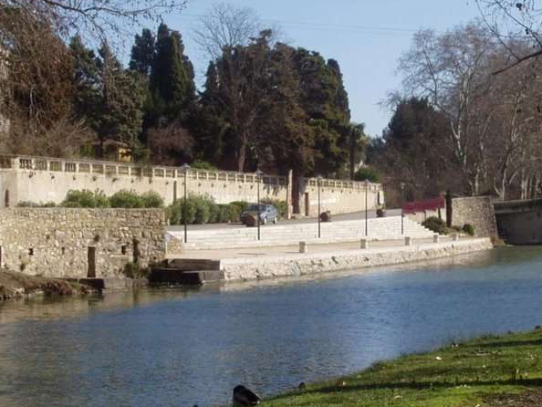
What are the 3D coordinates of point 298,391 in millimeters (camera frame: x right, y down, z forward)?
(374, 2514, 14828)

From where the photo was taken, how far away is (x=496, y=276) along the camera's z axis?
151ft

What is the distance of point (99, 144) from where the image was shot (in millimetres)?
70140

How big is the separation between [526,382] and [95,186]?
4637 cm

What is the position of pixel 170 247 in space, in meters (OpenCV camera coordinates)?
(-4.07, 1.78, 44.70)

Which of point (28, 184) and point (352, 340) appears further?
point (28, 184)

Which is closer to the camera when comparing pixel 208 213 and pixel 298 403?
pixel 298 403

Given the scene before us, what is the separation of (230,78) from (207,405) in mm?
63306

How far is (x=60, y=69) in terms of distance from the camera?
10.4 m

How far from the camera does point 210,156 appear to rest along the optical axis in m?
79.9

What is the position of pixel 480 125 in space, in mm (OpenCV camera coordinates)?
(14969, -5577, 78524)

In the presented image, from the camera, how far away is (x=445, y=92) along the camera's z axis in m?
79.4

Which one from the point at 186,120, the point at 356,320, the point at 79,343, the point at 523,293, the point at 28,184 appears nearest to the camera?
the point at 79,343

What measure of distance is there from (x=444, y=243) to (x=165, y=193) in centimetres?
1767

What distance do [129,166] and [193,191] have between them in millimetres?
7858

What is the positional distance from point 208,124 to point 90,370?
5966 cm

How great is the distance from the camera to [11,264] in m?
37.2

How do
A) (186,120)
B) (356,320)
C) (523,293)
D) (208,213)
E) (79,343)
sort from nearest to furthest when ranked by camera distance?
(79,343) < (356,320) < (523,293) < (208,213) < (186,120)

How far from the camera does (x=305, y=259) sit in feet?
155

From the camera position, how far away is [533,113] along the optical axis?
13.0 meters

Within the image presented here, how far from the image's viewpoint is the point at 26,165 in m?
50.2

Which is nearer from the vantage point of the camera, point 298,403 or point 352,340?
point 298,403

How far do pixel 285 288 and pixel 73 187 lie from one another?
63.1 ft
